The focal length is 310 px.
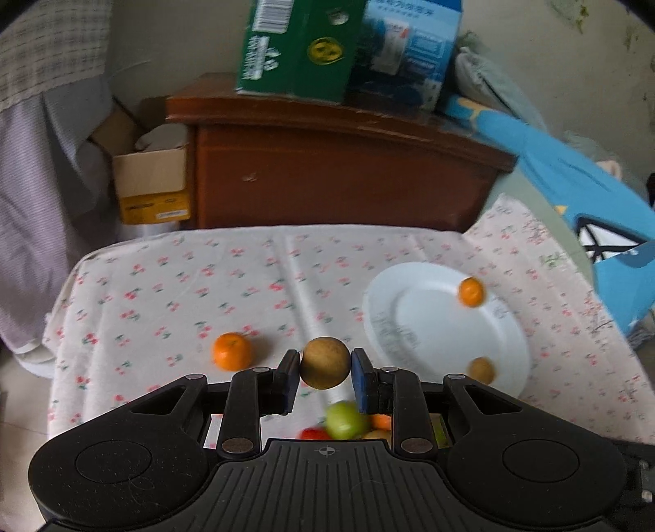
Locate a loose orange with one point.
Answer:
(232, 351)

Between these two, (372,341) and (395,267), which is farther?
(395,267)

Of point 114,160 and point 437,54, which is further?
point 437,54

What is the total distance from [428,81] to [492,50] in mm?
425

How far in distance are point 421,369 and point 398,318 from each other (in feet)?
0.211

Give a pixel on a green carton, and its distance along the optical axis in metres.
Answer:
(299, 45), 0.236 metres

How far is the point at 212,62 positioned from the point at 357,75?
0.336 meters

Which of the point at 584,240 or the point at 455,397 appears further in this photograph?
the point at 584,240

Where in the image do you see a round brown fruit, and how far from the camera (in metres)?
[326,362], 0.136 metres

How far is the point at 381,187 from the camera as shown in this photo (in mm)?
396

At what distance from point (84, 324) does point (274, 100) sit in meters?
0.290

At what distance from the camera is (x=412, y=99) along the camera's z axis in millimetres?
502

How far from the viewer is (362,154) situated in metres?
0.353

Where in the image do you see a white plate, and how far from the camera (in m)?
[430,323], 0.316 m

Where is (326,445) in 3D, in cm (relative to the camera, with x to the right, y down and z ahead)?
(0.0, 3.7, 6.2)

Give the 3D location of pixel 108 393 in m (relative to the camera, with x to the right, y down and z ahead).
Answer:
(-0.175, 0.089, 0.185)

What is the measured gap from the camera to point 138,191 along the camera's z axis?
407 mm

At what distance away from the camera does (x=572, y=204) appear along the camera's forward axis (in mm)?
315

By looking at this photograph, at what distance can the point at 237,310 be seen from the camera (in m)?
0.284

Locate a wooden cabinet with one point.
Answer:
(336, 164)

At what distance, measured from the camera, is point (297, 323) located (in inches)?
11.32

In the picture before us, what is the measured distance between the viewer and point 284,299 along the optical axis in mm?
306

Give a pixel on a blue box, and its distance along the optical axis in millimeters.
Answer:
(409,49), 436 millimeters
